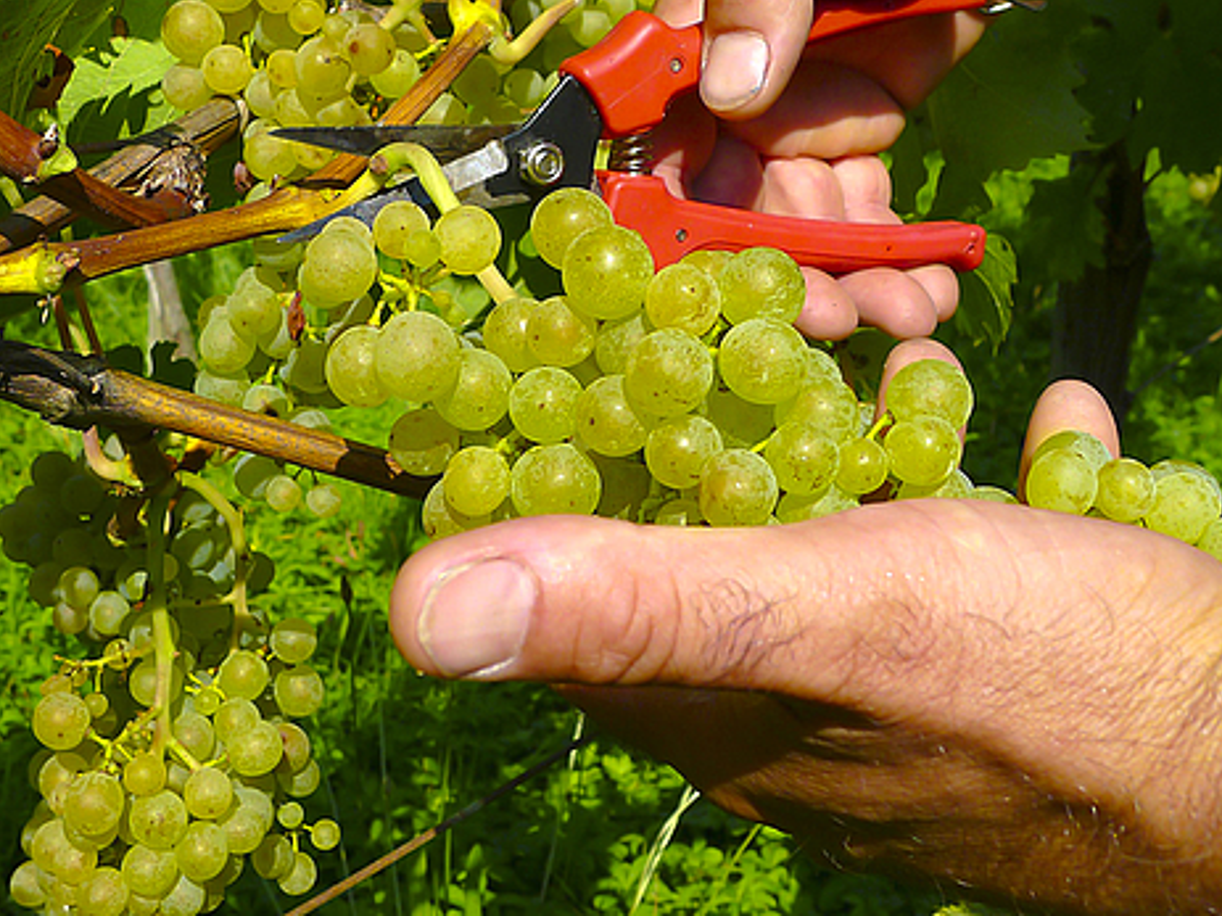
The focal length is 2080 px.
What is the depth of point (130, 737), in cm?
46.8
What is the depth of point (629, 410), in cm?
35.8
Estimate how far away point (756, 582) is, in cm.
34.7
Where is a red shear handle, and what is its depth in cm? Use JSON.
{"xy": [676, 51], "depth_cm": 46.1}
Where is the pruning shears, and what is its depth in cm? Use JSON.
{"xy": [626, 120], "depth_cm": 44.8}
